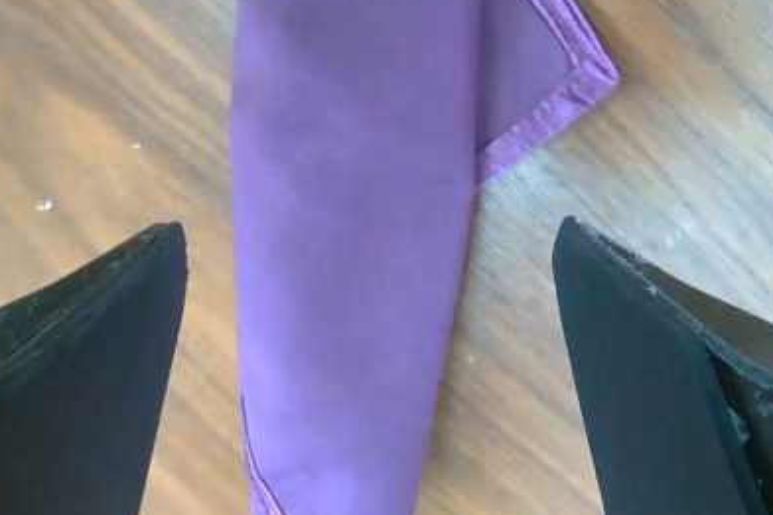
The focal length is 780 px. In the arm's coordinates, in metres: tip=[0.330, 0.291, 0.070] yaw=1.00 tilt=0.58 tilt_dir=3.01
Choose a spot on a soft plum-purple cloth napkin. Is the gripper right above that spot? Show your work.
Soft plum-purple cloth napkin: pixel (405, 73)
Where the gripper would land: (411, 167)
Gap right in the picture ≈ -0.002 m
Gap up in the picture ≈ 0.022 m
Picture right, in the arm's axes = (cos(yaw), sin(yaw)) = (cos(1.00), sin(1.00)) = (0.540, 0.841)
Picture up, in the arm's axes = (-sin(yaw), cos(yaw)) = (-0.841, 0.540)
Move = gap right × picture right + gap up × picture up = -0.002 × (0.540, 0.841) + 0.022 × (-0.841, 0.540) = (-0.020, 0.010) m
Goal = tip + move = (0.330, 0.291) + (-0.020, 0.010) = (0.310, 0.301) m
Distance to move = √((-0.020)² + 0.010²) = 0.022 m
Lined up (within 0.02 m)? 0.022 ≥ 0.02, so no
